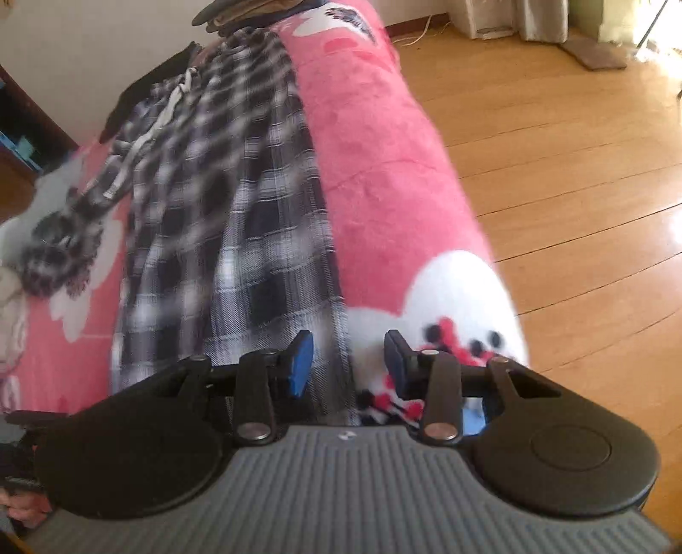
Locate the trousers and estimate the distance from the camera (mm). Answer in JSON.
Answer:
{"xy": [238, 238], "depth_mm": 234}

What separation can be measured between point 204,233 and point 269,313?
0.113m

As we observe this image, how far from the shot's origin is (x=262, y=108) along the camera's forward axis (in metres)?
0.313

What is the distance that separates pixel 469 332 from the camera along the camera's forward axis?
171mm

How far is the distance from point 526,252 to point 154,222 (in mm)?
723

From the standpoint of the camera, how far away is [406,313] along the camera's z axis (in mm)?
175

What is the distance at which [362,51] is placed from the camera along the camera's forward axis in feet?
1.128

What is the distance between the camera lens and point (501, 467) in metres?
0.045

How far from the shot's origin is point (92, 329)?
0.940ft

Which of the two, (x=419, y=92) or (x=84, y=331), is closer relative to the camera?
(x=84, y=331)

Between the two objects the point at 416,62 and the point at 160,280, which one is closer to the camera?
the point at 160,280

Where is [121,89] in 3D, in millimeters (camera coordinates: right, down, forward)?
(-1368, -1096, 1327)

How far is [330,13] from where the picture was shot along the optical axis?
0.439 metres

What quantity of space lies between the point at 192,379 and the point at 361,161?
20.2cm

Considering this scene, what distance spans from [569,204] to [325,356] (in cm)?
79.5

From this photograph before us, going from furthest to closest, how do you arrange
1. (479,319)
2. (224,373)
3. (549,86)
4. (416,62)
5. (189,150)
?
(416,62) > (549,86) > (189,150) > (479,319) > (224,373)

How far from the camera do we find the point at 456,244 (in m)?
0.202

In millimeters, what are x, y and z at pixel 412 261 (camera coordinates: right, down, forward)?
(39, -5, 190)
